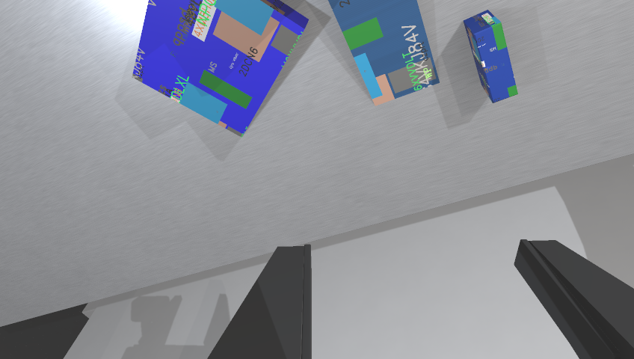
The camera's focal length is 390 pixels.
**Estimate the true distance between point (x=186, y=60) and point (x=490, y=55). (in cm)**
Approx. 24.3 cm.

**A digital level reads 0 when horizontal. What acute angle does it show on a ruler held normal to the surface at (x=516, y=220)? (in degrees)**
Approx. 0°.

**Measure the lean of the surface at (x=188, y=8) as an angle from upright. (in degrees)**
Approx. 78°.

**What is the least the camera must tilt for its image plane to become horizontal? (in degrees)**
Approx. 36°.

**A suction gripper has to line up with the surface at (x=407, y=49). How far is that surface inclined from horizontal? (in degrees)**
Approx. 13°.

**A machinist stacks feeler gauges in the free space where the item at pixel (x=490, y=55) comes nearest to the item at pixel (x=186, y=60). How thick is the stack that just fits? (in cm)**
Approx. 12.1 cm.

